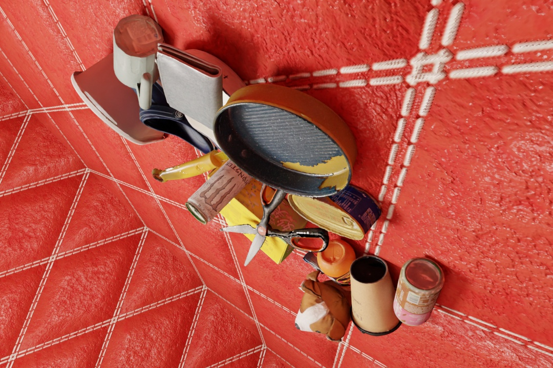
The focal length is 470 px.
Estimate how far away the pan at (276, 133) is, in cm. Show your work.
Edge pixels: (218, 111), (351, 177)
Physical size ≈ 21.6 cm
Apparent size = √((351 - 218)² + (177 - 111)²) = 148 px
Distance = focal length × physical size / apparent size = 470 × 21.6 / 148 = 68.6 cm
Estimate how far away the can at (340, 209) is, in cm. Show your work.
Edge pixels: (288, 195), (367, 231)
Physical size ≈ 13.1 cm
Apparent size = √((367 - 288)² + (231 - 195)²) = 87 px
Distance = focal length × physical size / apparent size = 470 × 13.1 / 87 = 70.8 cm
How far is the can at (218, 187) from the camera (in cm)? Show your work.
Edge pixels: (240, 168), (193, 215)
Physical size ≈ 12.3 cm
Apparent size = √((240 - 193)² + (215 - 168)²) = 66 px
Distance = focal length × physical size / apparent size = 470 × 12.3 / 66 = 87.6 cm
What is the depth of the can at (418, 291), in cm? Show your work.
Edge pixels: (429, 259), (402, 322)
Physical size ≈ 10.4 cm
Apparent size = √((429 - 402)² + (322 - 259)²) = 69 px
Distance = focal length × physical size / apparent size = 470 × 10.4 / 69 = 70.8 cm
